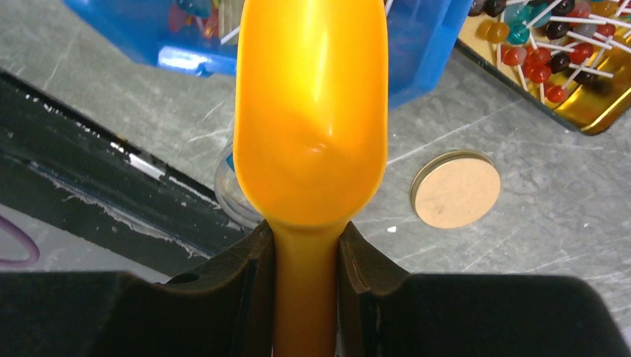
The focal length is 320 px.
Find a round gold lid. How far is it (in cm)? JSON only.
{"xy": [454, 191], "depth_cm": 30.4}
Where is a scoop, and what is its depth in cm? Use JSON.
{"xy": [312, 104], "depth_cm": 12.8}
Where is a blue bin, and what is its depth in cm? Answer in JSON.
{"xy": [425, 21], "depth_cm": 13.9}
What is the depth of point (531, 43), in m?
0.234
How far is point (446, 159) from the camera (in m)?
0.289
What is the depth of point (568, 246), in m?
0.370
